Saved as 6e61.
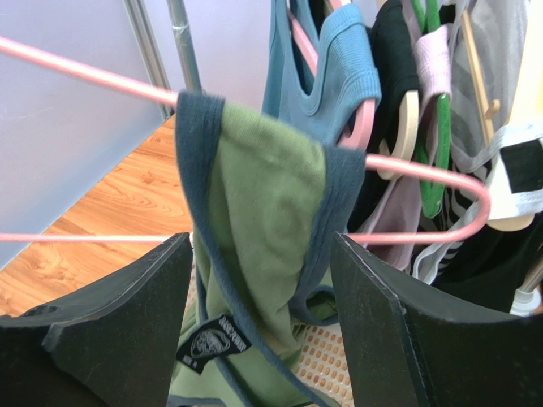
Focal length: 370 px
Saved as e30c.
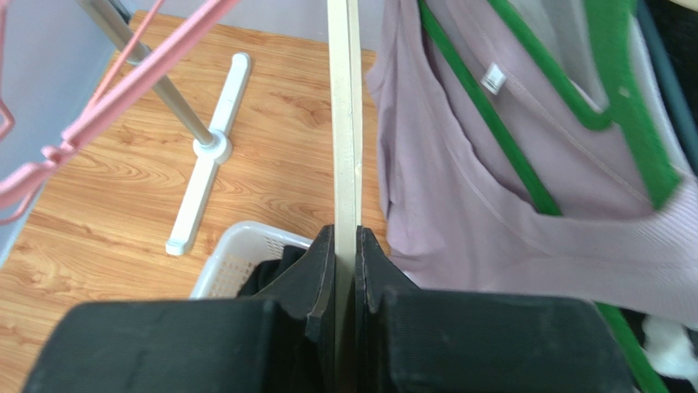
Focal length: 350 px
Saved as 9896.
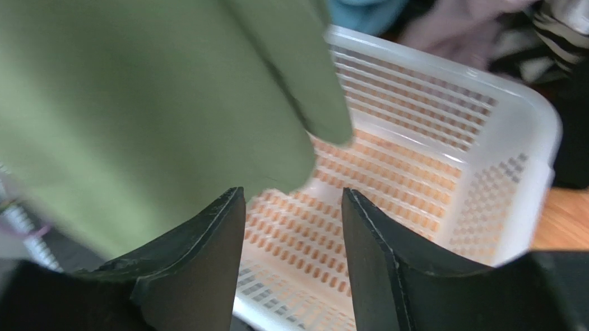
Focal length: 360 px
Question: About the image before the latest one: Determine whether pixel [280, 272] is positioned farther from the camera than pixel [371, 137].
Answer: no

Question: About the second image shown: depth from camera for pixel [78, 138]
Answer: 23.0 centimetres

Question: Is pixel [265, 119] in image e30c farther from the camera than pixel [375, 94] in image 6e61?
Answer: yes

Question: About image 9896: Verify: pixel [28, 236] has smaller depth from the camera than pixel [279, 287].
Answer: no

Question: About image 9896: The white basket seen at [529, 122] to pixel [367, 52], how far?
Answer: 15.1 centimetres

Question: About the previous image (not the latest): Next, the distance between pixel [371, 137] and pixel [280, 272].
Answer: 29.1 centimetres

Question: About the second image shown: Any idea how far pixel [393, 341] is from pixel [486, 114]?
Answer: 23.0 centimetres

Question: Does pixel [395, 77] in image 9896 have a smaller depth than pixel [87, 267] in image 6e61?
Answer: yes

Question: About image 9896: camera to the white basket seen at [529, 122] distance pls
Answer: 30.4 centimetres

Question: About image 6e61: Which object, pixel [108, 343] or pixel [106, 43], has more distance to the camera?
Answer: pixel [106, 43]

